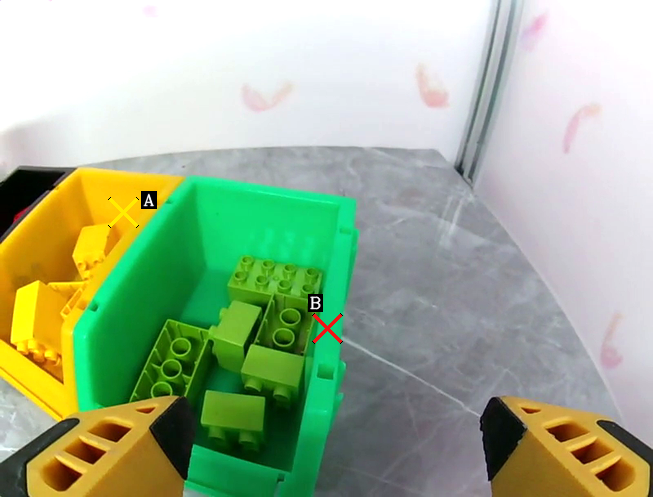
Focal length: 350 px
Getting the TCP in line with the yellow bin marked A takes seventeen centimetres to the left and zero centimetres up.
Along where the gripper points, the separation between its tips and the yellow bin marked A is seventeen centimetres.
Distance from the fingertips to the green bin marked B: six centimetres.
